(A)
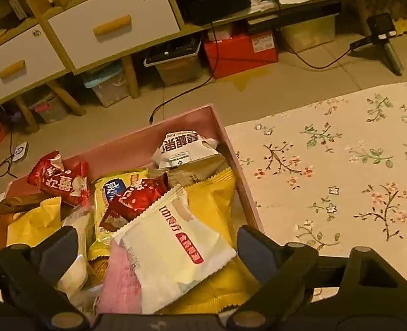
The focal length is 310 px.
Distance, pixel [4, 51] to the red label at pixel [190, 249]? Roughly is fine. 100 centimeters
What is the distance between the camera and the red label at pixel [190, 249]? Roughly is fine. 18 centimeters
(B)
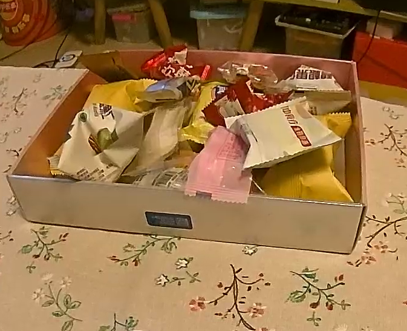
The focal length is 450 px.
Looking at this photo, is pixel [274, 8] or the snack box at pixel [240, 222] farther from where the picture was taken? pixel [274, 8]
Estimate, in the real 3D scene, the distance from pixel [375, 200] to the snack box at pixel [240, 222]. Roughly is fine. 11 centimeters
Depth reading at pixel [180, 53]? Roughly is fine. 43 centimeters
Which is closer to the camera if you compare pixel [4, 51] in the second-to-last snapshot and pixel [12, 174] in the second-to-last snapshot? pixel [4, 51] in the second-to-last snapshot
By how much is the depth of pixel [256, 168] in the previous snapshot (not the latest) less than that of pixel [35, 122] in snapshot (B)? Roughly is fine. 15 centimeters
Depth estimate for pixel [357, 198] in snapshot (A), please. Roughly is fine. 24 centimeters
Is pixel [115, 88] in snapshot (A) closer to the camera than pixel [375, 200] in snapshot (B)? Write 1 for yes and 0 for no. 0
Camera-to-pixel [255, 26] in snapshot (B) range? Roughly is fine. 112 centimeters
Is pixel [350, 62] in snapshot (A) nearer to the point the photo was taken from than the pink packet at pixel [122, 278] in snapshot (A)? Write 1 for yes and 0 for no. 0
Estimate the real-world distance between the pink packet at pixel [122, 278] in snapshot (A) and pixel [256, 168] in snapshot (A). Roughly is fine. 16 centimeters
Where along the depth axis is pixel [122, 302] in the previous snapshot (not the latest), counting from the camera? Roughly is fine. 17 centimeters
